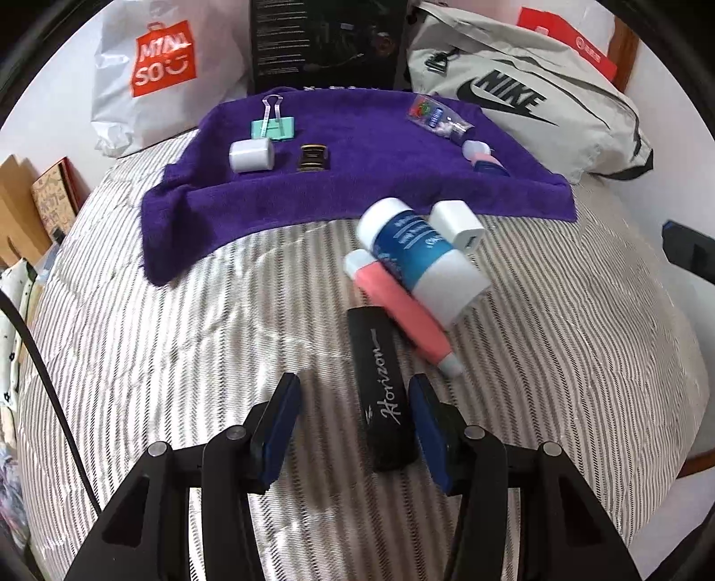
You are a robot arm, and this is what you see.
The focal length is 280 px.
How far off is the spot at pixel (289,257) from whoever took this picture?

16.1 cm, roughly.

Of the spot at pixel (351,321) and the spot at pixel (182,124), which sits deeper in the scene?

Probably the spot at pixel (182,124).

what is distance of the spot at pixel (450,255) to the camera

The depth is 12.6 cm.

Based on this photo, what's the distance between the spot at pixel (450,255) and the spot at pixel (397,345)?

The distance is about 5.2 cm.

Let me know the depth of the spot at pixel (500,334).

Close to 14.4 cm.

